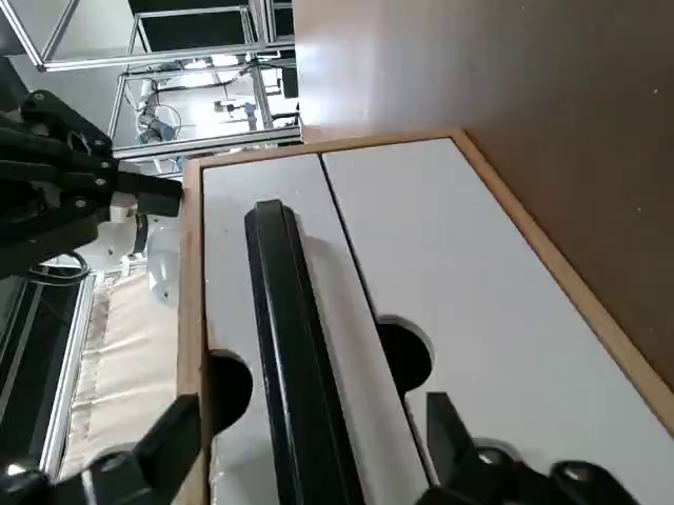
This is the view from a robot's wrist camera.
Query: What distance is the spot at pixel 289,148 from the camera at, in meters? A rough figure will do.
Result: 0.30 meters
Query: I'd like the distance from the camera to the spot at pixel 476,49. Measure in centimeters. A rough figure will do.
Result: 28 centimeters
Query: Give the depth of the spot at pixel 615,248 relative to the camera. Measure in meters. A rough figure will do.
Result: 0.19 meters
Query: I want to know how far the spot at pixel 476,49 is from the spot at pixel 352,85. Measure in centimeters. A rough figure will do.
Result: 37 centimeters
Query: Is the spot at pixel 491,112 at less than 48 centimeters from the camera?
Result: yes
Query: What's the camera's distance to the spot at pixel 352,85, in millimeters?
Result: 617 millimeters
